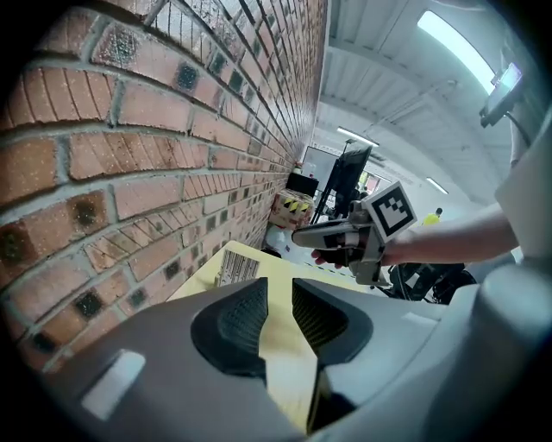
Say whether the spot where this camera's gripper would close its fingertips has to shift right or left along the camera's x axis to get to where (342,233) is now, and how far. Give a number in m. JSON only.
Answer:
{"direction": "right", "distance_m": 0.088}

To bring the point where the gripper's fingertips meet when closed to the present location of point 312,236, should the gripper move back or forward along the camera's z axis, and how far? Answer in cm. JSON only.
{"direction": "forward", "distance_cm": 9.3}

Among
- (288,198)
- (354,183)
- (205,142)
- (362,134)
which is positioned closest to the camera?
(205,142)

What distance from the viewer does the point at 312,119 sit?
212.7 cm

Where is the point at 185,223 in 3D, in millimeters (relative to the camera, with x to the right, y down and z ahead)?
(-200, 15, 246)

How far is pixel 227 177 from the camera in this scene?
35.2 cm

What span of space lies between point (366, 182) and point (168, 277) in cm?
543.8

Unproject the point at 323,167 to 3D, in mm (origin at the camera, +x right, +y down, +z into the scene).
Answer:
(1006, -1083, 2669)

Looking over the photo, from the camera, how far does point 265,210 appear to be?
102.3cm

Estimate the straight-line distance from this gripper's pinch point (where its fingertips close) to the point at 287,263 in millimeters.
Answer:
415

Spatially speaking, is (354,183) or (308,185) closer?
(354,183)

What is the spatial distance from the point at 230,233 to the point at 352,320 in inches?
20.58

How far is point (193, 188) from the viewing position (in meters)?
0.240

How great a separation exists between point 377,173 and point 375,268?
548.8cm

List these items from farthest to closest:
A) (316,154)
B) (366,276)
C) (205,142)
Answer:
(316,154)
(205,142)
(366,276)

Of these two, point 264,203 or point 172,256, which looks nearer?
point 172,256

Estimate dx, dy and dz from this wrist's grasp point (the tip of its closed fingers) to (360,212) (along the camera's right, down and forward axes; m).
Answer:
(0.118, -0.059, 0.068)

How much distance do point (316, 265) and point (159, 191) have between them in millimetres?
1864

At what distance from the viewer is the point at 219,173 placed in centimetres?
31.0

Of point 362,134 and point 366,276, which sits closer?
point 366,276

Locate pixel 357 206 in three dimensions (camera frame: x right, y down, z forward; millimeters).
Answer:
(131, -16, 194)

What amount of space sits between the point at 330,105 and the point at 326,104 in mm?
102

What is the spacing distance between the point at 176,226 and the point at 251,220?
532 millimetres

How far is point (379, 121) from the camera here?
81.28 inches

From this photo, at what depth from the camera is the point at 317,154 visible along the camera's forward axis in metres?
2.724

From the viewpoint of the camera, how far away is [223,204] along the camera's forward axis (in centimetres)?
38.6

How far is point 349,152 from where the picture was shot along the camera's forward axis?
1755 millimetres
